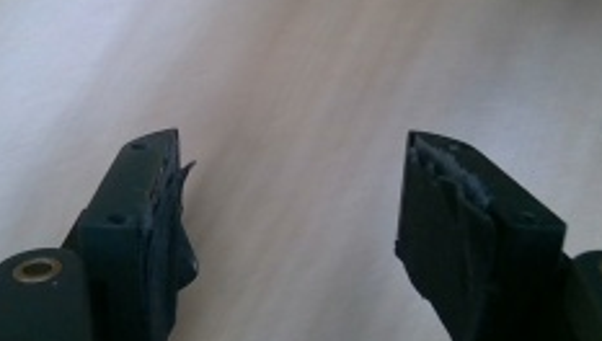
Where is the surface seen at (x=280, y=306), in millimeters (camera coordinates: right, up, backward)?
(-6, -34, -142)

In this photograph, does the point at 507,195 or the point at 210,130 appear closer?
the point at 507,195

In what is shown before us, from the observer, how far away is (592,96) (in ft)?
0.607

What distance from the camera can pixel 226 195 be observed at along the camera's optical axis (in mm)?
143

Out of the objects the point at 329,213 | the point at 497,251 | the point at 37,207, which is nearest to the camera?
the point at 497,251

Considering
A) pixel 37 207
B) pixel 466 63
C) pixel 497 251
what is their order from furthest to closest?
pixel 466 63
pixel 37 207
pixel 497 251

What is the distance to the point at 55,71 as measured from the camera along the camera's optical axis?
0.137 metres

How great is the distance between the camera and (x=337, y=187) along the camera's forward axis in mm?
153

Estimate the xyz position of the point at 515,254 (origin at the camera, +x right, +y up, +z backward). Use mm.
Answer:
(27, -11, -74)

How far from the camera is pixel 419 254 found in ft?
0.316

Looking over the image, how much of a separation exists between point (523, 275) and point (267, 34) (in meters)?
0.103

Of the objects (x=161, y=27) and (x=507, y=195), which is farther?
(x=161, y=27)

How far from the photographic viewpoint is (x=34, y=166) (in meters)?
0.131

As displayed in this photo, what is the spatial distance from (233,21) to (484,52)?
77 mm

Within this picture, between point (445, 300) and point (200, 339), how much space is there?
68 millimetres

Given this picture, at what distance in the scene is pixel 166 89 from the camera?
0.145 meters

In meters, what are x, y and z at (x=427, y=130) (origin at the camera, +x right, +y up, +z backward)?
(0.035, 0.011, -0.165)

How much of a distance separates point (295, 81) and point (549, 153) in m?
0.080

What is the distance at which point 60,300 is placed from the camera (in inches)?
2.52

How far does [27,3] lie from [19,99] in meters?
0.026

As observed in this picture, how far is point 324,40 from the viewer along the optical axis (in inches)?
6.36

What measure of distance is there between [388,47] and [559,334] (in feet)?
0.356
